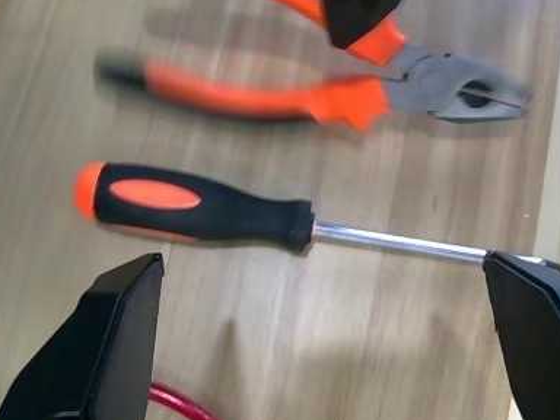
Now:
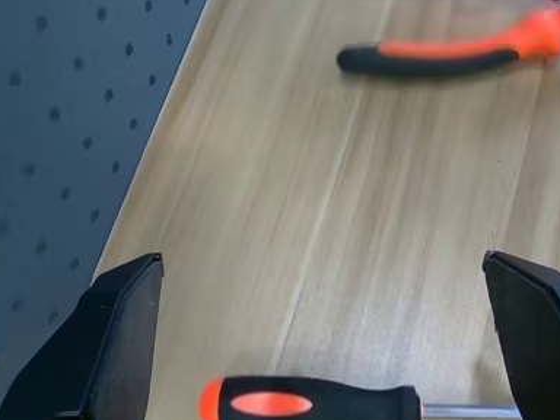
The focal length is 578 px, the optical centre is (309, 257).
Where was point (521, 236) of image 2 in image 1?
[417, 120]
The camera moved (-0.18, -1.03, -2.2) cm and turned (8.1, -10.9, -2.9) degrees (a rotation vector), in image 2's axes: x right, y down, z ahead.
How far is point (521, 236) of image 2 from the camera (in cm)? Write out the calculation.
In image 1: (417, 120)
Lens distortion: small
Corrected for the turn = (417, 120) rotated by (-8.1, 10.9, 2.9) degrees = (538, 208)
Disparity in y = 208 - 236 = -28 px
Pixels from centre = 208 - 257 = -49 px
Depth = (focal length * move down - pixels from centre * move ahead) / disparity = (578 * (-1.03) - (-49) * (-2.2)) / (-28) = (-595.34 - 107.8) / (-28) = -703.14 / (-28) = 25.1 cm
